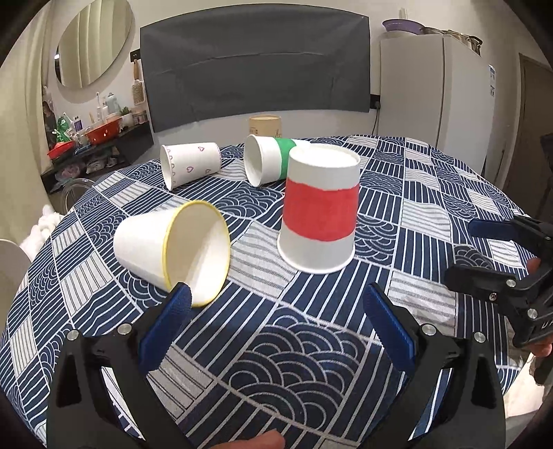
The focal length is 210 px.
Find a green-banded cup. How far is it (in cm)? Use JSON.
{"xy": [268, 160], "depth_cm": 26.3}
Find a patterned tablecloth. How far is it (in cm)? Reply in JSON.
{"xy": [311, 345], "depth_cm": 12.4}
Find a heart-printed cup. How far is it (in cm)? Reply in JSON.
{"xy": [190, 164], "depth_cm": 29.4}
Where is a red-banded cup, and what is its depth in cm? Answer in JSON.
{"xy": [320, 211], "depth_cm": 14.6}
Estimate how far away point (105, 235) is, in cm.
22.5
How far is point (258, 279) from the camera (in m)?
0.172
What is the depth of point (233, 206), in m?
0.263
